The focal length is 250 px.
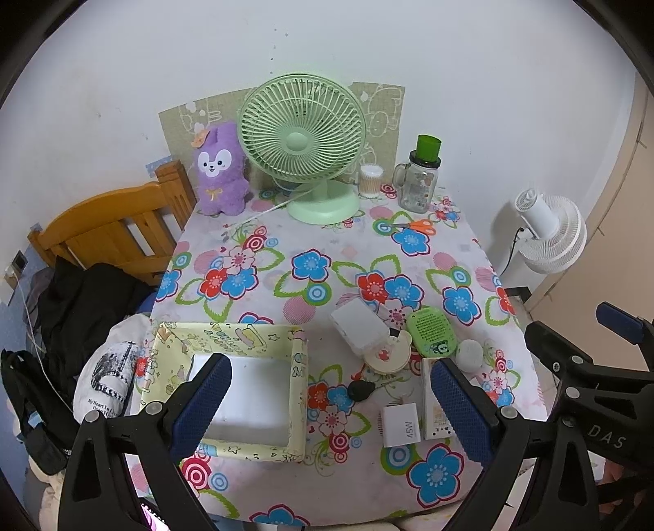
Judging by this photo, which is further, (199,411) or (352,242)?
(352,242)

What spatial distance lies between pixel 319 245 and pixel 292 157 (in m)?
0.19

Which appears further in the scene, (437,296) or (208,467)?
(437,296)

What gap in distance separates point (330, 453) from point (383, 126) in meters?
0.67

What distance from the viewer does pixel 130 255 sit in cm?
71.2

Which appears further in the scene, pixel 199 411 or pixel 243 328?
pixel 243 328

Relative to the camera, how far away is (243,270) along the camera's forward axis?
1.518ft

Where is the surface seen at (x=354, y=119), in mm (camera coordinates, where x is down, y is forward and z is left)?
(-259, 330, -40)

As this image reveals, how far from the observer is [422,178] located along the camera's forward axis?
490 millimetres

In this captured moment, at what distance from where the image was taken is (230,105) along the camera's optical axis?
1.430 ft

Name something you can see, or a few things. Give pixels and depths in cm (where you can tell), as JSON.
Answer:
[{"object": "white floor fan", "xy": [548, 233]}, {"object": "purple plush", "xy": [221, 172], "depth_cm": 48.8}, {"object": "green-lidded jar", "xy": [421, 180], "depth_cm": 49.3}, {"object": "swab pot", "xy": [371, 180], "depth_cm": 56.1}, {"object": "yellow fabric box", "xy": [301, 392], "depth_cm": 24.5}, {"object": "wooden chair", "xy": [110, 229]}]

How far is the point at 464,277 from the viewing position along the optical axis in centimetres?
44.8

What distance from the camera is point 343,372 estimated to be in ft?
1.13

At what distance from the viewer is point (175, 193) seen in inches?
21.51

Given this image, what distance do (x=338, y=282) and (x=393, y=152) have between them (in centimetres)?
40.0

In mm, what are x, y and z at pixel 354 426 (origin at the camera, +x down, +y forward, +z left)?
(189, 298, -33)

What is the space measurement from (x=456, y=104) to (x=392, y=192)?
311mm

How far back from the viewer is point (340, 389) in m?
0.33
